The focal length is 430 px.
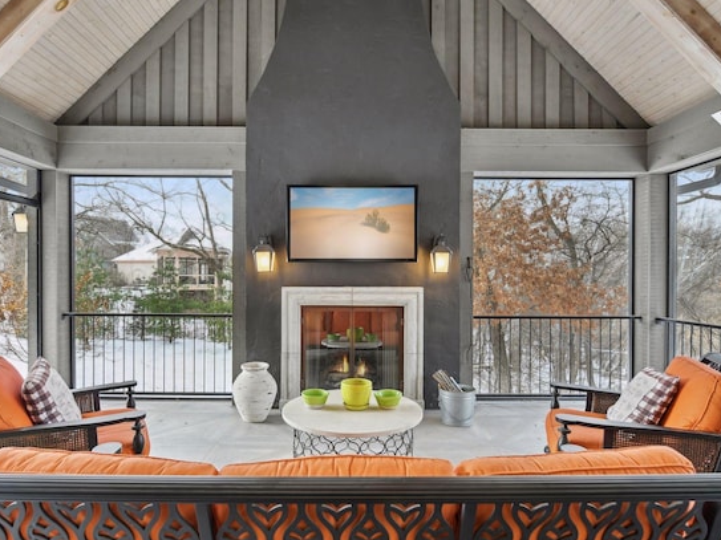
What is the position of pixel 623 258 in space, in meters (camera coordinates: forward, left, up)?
(4.86, -2.90, 0.13)

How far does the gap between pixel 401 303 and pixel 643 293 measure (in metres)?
2.64

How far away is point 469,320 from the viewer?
4629 millimetres

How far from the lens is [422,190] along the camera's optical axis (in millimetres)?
4349

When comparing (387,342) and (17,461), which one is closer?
(17,461)

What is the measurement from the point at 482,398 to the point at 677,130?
328cm

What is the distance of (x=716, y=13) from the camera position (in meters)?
3.29

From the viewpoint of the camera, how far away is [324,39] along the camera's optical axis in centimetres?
426

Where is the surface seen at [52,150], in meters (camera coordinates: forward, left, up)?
(4.34, 3.22, 1.25)

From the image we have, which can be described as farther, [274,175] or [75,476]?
[274,175]

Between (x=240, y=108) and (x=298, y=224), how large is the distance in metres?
1.44

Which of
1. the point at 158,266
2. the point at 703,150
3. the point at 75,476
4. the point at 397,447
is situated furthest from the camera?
the point at 158,266

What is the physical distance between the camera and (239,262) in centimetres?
448

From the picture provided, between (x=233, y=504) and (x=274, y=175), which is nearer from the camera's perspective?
(x=233, y=504)

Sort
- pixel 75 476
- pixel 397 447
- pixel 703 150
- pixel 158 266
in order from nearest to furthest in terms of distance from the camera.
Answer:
1. pixel 75 476
2. pixel 397 447
3. pixel 703 150
4. pixel 158 266

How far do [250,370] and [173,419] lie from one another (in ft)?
2.94

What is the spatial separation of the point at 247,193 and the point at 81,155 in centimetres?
187

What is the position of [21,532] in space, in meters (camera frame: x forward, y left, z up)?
(1.05, 0.86, -0.67)

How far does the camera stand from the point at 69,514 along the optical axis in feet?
3.42

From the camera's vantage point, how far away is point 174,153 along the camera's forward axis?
14.6ft

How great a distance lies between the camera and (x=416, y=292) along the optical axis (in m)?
4.31

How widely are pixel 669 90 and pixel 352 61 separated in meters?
3.01

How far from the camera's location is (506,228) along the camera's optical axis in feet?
15.7
